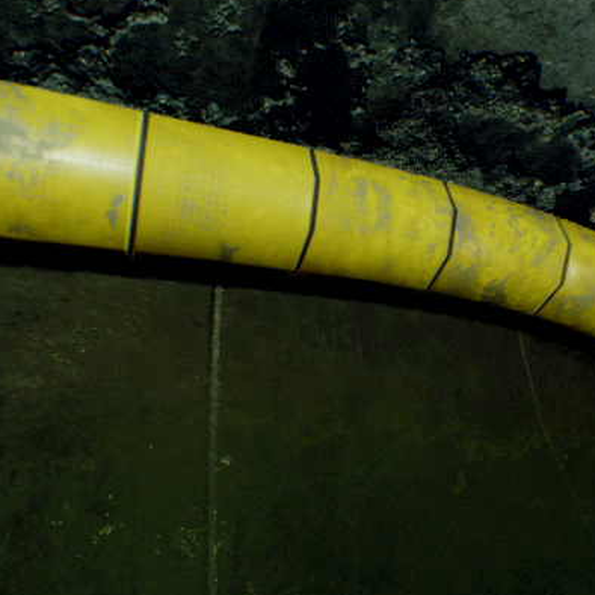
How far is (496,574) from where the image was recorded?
1.40 metres

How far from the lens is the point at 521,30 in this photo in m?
1.56

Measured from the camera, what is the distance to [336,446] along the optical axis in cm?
152

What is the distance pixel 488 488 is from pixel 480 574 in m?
0.28

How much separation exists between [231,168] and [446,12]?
88 centimetres

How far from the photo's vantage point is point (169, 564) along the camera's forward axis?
1194mm

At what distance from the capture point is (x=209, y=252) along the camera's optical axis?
139 centimetres

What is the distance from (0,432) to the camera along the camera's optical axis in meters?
1.26

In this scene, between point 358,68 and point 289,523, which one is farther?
point 358,68

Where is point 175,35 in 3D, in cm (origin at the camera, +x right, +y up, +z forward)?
(-36, 78, 143)

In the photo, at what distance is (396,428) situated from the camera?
1621 mm

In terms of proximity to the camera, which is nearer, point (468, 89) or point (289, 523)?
point (289, 523)

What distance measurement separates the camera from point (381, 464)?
152cm

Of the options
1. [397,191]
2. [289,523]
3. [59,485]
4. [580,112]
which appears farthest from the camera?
[580,112]

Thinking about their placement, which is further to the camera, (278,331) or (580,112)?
(580,112)

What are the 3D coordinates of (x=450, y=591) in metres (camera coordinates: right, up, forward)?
(0.42, -0.80, 1.33)

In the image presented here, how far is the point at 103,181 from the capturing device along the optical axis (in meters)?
1.22

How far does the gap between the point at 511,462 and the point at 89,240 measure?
153 centimetres

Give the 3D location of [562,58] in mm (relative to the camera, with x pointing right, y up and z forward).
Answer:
(950, 857, 1641)

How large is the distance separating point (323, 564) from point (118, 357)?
801 millimetres

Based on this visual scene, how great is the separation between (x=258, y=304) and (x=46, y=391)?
663 millimetres

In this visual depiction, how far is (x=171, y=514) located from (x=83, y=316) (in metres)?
0.61

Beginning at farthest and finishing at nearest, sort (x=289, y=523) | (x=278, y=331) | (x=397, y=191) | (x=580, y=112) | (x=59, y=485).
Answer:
(x=580, y=112), (x=278, y=331), (x=397, y=191), (x=289, y=523), (x=59, y=485)
